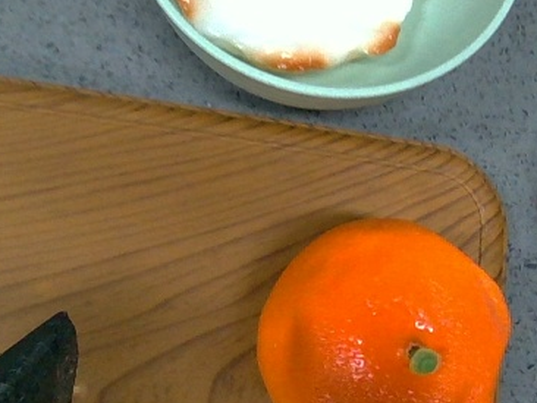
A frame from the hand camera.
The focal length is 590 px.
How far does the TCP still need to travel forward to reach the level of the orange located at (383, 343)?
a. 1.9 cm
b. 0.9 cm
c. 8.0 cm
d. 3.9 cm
d

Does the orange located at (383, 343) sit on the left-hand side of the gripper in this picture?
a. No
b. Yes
a

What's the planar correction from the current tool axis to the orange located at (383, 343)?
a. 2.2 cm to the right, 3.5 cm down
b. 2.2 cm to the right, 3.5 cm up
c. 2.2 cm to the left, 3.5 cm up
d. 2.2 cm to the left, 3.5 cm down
a

